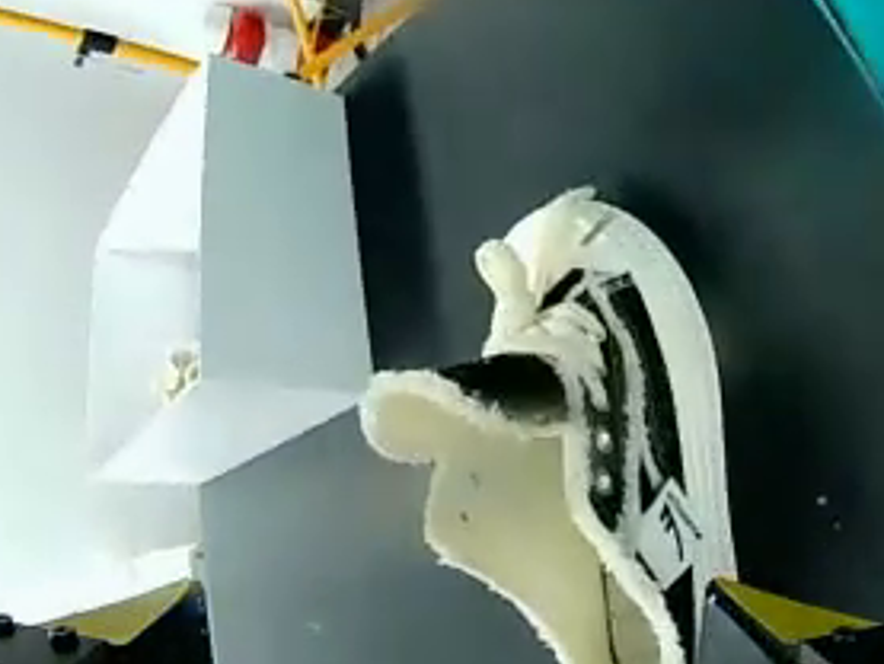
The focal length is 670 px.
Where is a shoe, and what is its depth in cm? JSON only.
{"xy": [572, 445], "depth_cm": 23.8}
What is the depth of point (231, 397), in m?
0.46
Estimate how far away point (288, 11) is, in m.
2.06
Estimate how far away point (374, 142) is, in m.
0.54
